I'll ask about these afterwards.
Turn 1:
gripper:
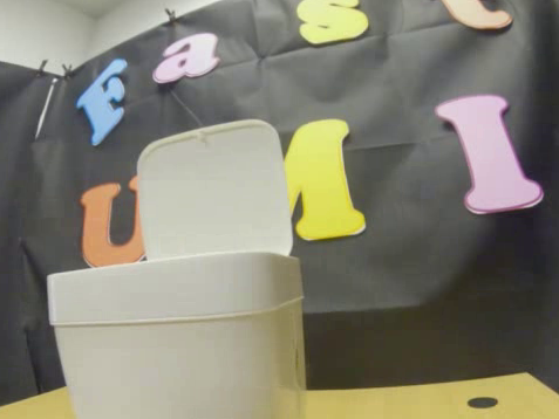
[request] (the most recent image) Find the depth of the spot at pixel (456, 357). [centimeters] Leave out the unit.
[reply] 62.6
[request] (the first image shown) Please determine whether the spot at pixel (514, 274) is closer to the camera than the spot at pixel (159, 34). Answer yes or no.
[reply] yes
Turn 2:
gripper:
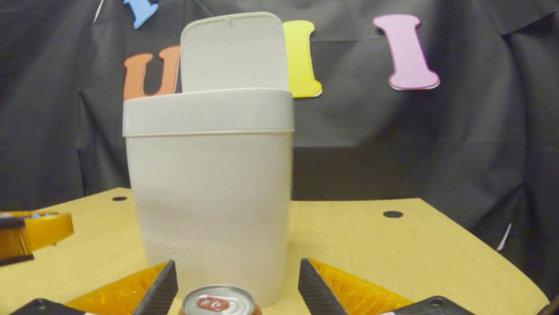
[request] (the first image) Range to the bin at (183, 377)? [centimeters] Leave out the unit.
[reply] 22.3
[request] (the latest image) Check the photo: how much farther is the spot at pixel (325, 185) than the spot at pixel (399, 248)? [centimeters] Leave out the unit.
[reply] 34.6
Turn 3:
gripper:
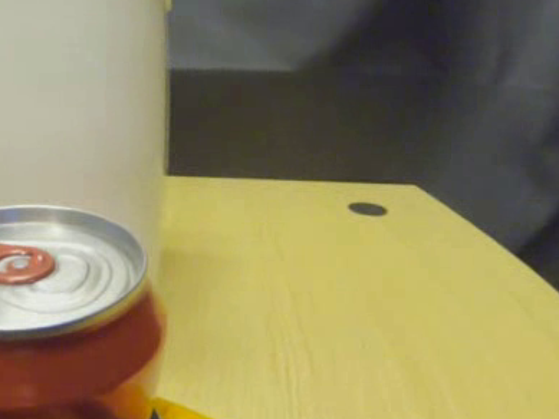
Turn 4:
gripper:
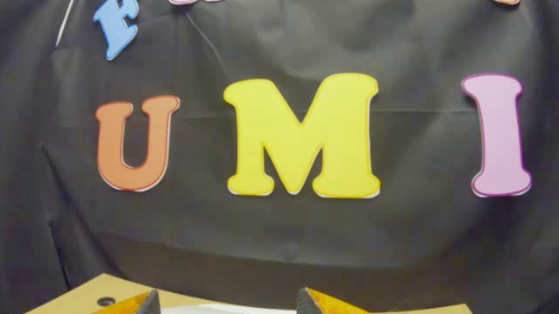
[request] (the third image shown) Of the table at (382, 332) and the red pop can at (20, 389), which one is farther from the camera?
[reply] table
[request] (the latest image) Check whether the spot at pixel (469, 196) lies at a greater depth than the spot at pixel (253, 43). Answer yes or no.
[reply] no
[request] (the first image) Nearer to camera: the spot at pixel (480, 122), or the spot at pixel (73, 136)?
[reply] spot at pixel (480, 122)
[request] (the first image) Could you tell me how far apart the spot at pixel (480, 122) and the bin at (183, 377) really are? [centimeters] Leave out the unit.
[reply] 76.7
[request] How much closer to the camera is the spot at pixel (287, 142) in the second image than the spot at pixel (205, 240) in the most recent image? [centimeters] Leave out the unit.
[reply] 41.4
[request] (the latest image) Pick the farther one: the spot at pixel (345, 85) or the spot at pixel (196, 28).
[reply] spot at pixel (196, 28)
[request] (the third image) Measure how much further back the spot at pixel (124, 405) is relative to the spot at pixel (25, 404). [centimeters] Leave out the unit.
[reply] 2.0
